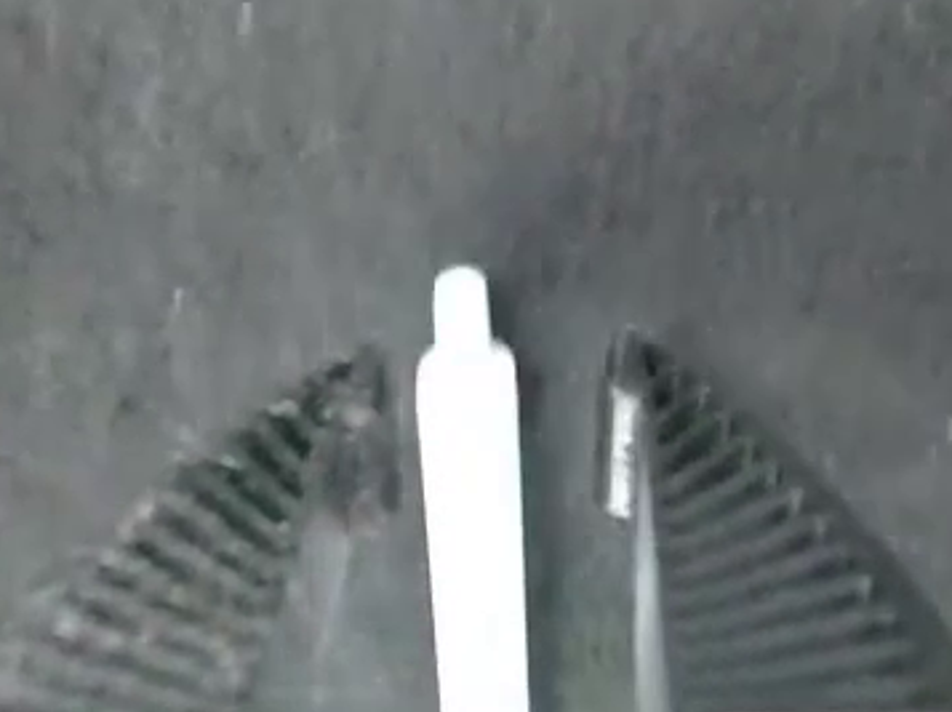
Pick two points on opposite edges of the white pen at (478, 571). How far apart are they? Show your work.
True size ≈ 1.0 cm
Opposite edges: (430, 574), (524, 570)
Size in pixels = √((524 − 430)² + (574 − 570)²) = 94 px
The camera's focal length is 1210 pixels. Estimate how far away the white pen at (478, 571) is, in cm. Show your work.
Distance from the camera = focal length × true size / size in pixels = 1210 × 1.0 / 94 = 12.9 cm
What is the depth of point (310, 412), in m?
0.11
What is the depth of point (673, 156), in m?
0.13
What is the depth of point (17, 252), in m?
0.14
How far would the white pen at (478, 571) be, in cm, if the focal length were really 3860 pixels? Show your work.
Distance from the camera = focal length × true size / size in pixels = 3860 × 1.0 / 94 = 41.1 cm
